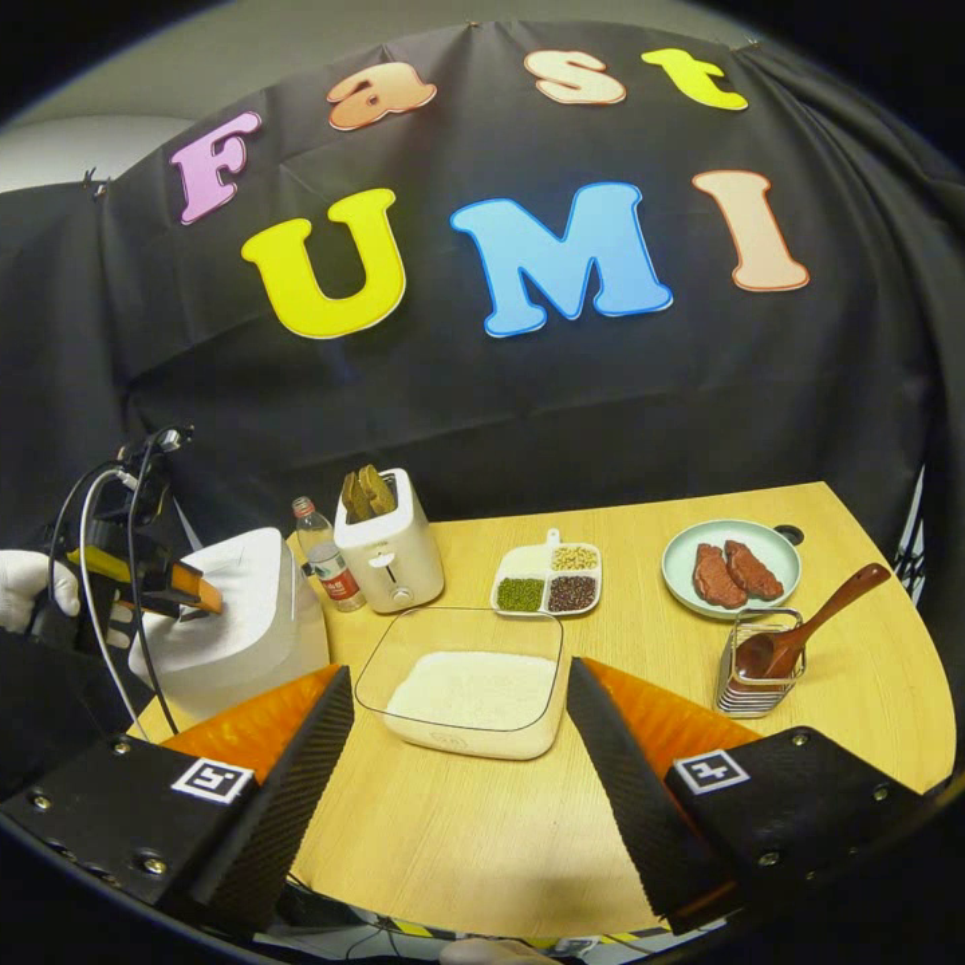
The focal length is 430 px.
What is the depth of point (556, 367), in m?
0.737
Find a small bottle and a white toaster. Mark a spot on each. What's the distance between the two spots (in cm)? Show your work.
Small bottle: pixel (323, 554), depth ≈ 60.9 cm
White toaster: pixel (389, 547), depth ≈ 57.0 cm
Difference across the image ≈ 10.7 cm
Depth difference = 60.9 - 57.0 = 3.9 cm
Total distance = √(difference across the image² + depth difference²) = √(10.7² + 3.9²) = 11.4 cm
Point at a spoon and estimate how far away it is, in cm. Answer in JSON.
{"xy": [769, 652], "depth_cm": 29.4}
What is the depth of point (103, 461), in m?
0.833
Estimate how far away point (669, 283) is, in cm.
61.4
